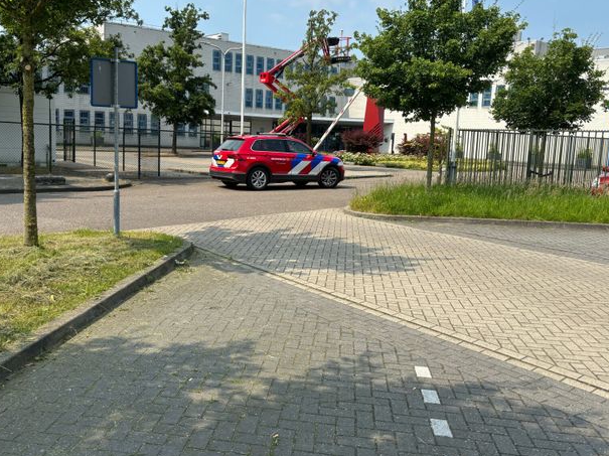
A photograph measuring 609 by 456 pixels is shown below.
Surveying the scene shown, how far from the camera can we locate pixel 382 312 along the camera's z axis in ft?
19.4

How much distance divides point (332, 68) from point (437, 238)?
2908 cm

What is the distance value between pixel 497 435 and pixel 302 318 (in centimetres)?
244

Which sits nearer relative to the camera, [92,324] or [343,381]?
[343,381]

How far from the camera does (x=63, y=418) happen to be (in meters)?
3.38

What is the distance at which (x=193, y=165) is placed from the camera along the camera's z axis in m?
29.6

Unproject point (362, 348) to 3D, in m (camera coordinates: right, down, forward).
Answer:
(0.50, 1.03, 4.83)

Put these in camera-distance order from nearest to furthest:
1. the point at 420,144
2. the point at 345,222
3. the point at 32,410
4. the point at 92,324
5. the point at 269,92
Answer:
the point at 32,410
the point at 92,324
the point at 345,222
the point at 420,144
the point at 269,92

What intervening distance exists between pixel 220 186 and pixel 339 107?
4845 centimetres

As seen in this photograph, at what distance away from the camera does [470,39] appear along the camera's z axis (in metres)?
14.1

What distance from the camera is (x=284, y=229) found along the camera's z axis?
10.8 metres

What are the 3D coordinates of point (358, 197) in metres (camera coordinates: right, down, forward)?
(1.32, -0.74, 13.72)

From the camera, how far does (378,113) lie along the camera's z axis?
180 ft

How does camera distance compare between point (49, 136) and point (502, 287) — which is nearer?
point (502, 287)

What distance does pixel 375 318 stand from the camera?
18.8 ft

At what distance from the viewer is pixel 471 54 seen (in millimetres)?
13716

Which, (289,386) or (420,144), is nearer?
(289,386)

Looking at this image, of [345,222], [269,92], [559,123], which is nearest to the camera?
[345,222]

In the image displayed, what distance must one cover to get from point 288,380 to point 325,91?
31.5 m

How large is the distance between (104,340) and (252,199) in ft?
37.4

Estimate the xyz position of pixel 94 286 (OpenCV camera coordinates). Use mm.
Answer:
(-2229, 619, 5838)

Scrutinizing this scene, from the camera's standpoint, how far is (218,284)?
22.0ft

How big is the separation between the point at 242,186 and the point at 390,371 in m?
15.9
